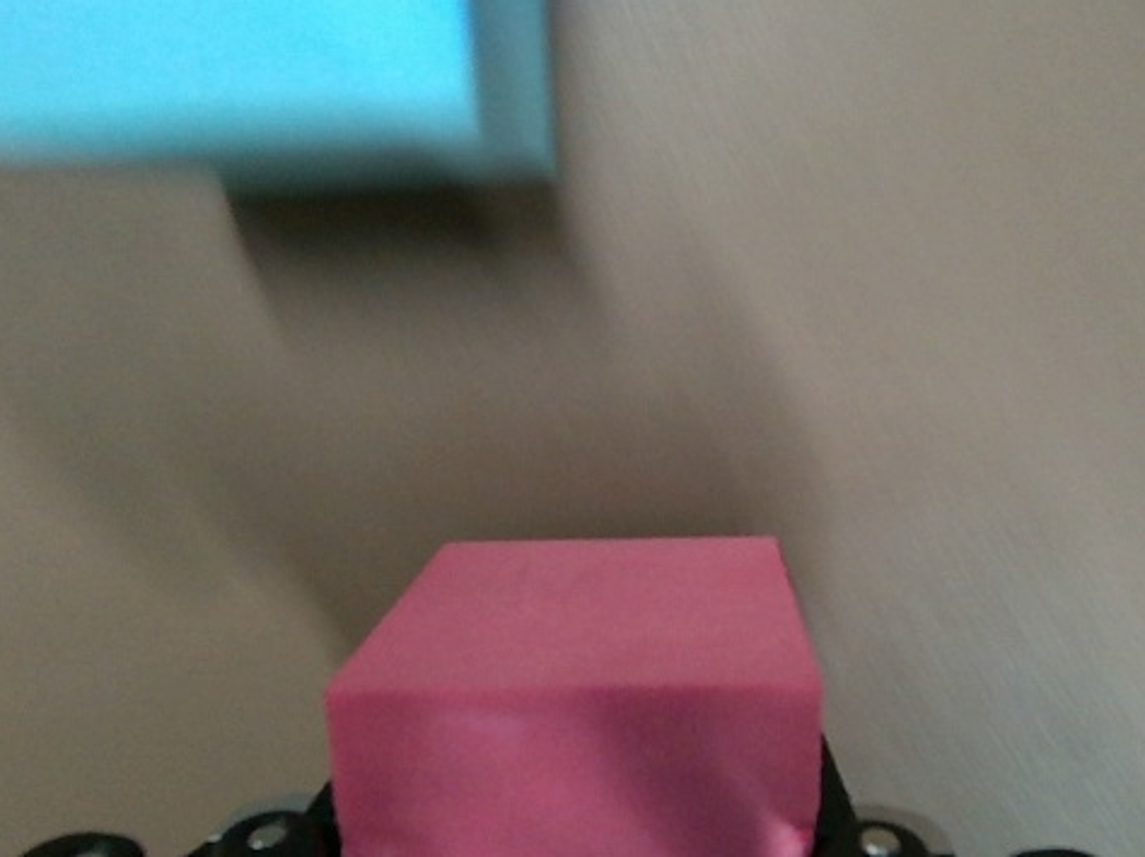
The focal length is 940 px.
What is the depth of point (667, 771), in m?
0.111
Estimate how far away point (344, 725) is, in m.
0.112
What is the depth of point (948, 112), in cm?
16.1
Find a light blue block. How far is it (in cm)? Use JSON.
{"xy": [274, 10], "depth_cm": 10.8}
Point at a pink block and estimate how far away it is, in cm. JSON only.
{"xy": [573, 727], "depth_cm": 11.0}
